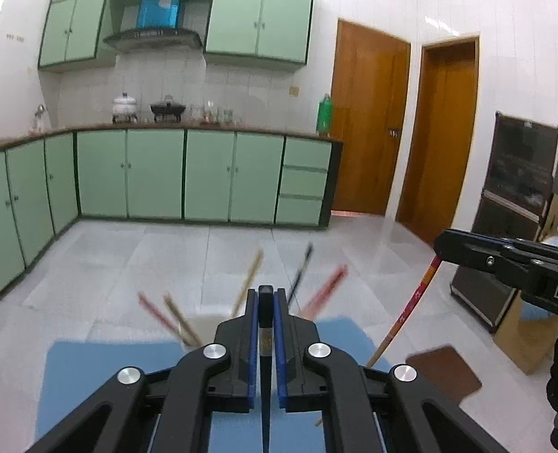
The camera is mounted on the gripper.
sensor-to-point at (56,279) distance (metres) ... 1.16
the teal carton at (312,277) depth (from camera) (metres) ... No teal carton in view.
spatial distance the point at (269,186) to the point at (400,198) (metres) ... 1.54
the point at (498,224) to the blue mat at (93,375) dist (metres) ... 1.78
